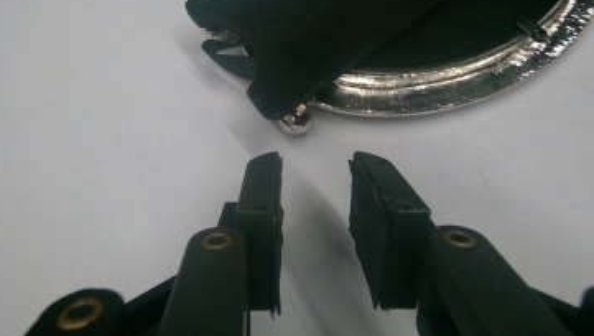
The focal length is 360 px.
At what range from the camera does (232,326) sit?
5.1 cm

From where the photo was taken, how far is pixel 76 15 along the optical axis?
161mm

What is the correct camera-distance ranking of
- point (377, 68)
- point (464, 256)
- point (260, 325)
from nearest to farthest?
point (464, 256) → point (260, 325) → point (377, 68)

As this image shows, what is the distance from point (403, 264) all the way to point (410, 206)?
0.040ft

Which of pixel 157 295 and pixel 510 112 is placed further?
pixel 510 112

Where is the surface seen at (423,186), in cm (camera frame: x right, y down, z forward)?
(4.3, 0.6, 12.4)

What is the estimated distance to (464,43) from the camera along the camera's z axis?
5.31 inches

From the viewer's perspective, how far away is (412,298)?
7.6 centimetres

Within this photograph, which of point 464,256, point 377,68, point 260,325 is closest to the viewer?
point 464,256

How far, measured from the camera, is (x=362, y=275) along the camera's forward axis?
4.39 inches

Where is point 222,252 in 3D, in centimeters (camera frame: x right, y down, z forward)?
(-1.4, 1.6, 6.6)

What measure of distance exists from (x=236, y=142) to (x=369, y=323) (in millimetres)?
75

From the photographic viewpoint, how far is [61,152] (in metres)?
0.13

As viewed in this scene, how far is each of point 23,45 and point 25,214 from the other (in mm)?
83

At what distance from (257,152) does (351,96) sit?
0.04 m

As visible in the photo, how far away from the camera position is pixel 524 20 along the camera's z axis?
13.9 centimetres

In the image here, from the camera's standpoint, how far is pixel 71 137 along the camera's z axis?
0.13 metres

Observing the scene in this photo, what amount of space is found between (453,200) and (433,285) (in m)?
0.06

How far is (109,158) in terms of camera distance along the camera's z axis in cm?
12.9

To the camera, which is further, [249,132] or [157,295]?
[249,132]

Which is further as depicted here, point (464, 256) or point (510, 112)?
point (510, 112)

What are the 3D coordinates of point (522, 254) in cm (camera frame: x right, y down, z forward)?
(7.0, 2.7, 11.4)

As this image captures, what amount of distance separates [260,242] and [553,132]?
0.397ft
